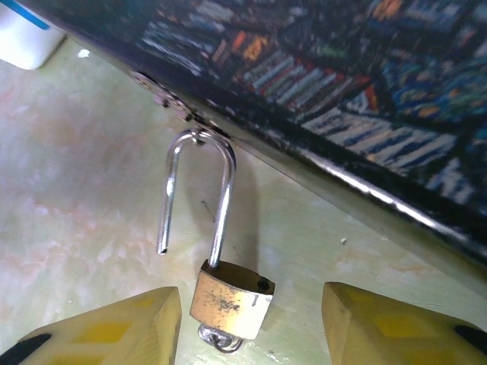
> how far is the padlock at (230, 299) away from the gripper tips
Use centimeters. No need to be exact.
2 cm
